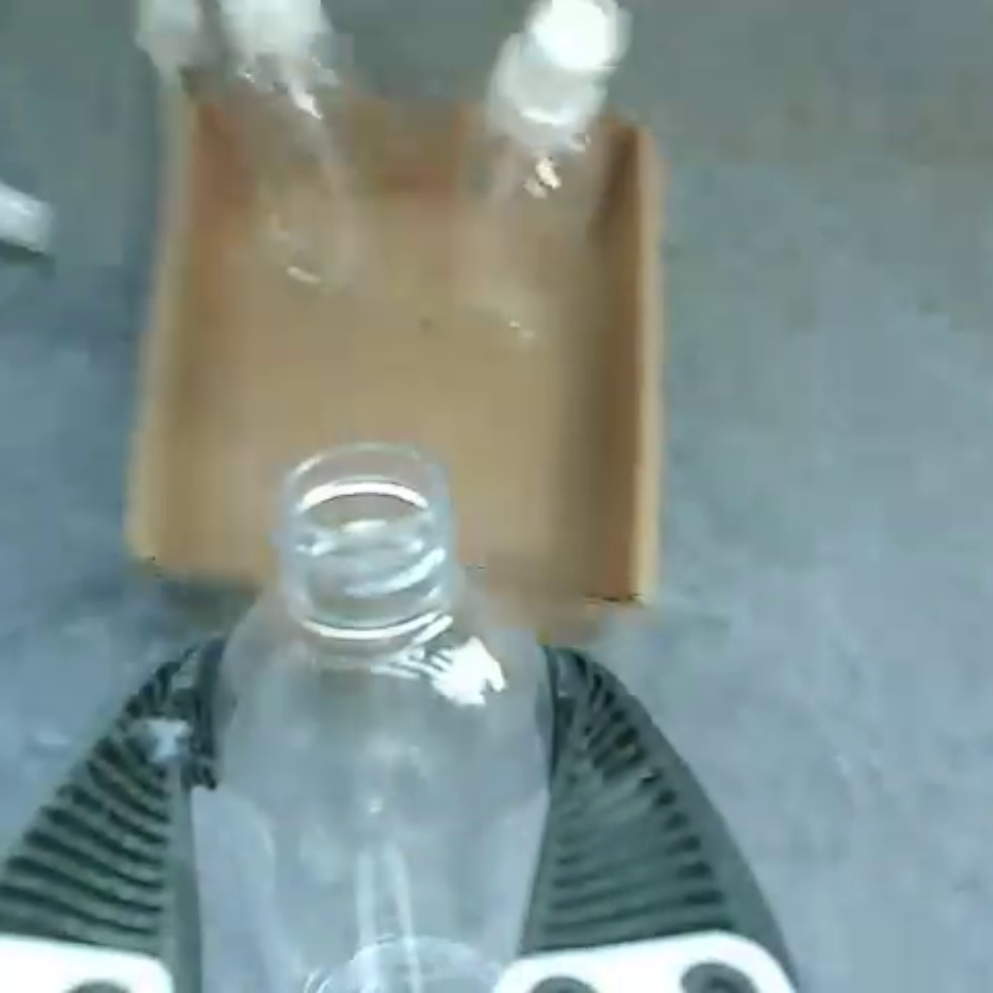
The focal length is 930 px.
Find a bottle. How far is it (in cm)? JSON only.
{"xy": [536, 164], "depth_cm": 23.2}
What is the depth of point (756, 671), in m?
0.300
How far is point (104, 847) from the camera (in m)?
0.087
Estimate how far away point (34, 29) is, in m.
0.350
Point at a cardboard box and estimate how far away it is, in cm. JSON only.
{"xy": [269, 371], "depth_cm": 32.1}
